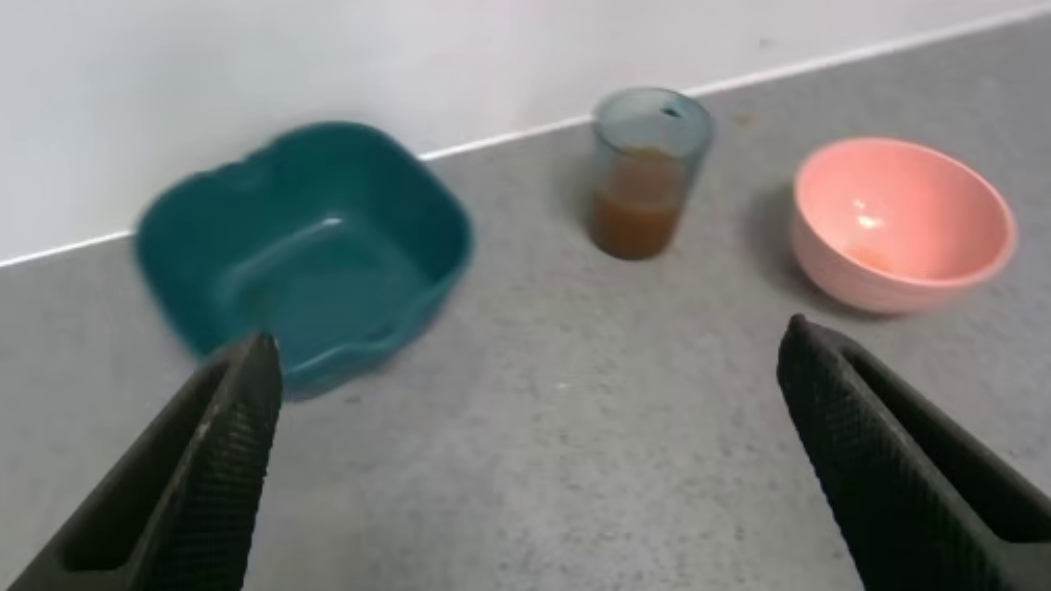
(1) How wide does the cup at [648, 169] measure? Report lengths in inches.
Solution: about 2.9 inches
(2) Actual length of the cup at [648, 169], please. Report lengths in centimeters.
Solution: about 12.5 centimeters
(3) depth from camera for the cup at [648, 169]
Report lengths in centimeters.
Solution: about 46.3 centimeters
